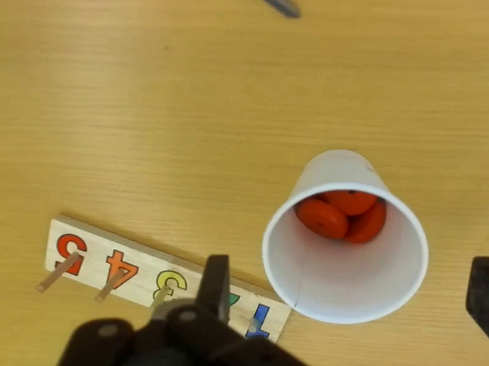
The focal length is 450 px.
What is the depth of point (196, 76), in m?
0.32
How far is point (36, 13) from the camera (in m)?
0.32
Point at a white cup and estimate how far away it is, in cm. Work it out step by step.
Location: (344, 282)
Endpoints: (292, 192), (394, 310)
Apparent size = √((394 - 292)² + (310 - 192)²) = 156 px
Physical size ≈ 9.1 cm
Distance from the camera = focal length × physical size / apparent size = 450 × 9.1 / 156 = 26.2 cm
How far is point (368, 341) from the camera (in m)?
0.40
